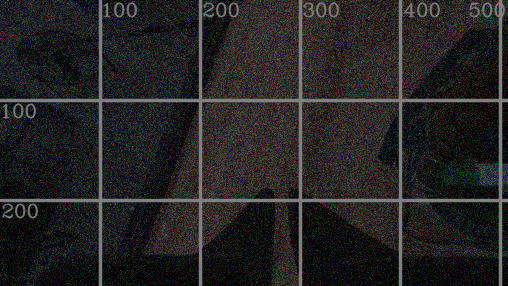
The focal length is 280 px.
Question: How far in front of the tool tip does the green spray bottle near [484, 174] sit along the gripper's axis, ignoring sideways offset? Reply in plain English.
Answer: Depth-wise, along the approach, the green spray bottle near [484, 174] lies in front of the fingers by 6.3 centimeters.

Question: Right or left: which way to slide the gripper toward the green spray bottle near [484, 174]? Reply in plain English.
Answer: Relative to the end effector, the green spray bottle near [484, 174] falls on the right.

